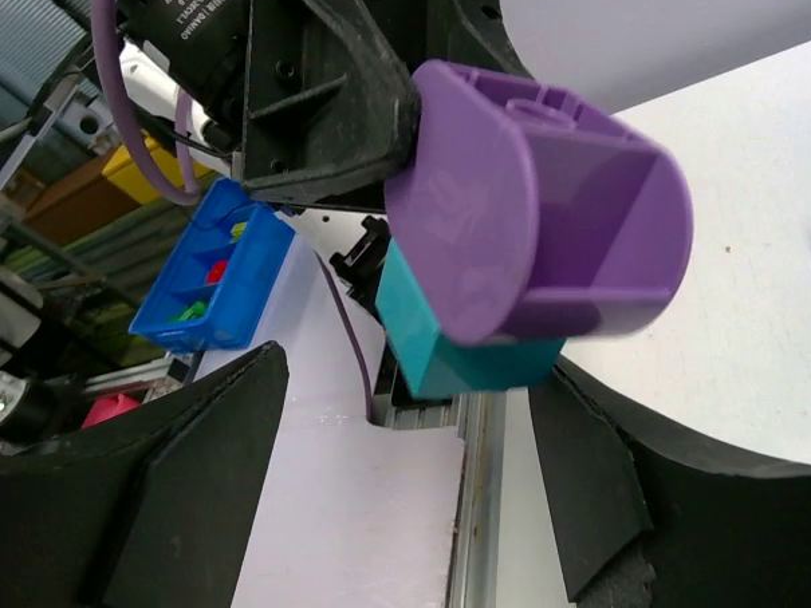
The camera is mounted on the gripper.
how much left or right till im lined up with the purple arched plastic brick at <504, 243>
Measure in mm. Positive means right. Answer: 18
Estimate how far the small teal square plastic brick at <439, 367> sits to the left or right of the gripper tips. Measure in mm. Use signs: + is right. Answer: 8
Estimate the distance from the camera to the purple arched plastic brick at <504, 243>. Measure in mm. Answer: 77
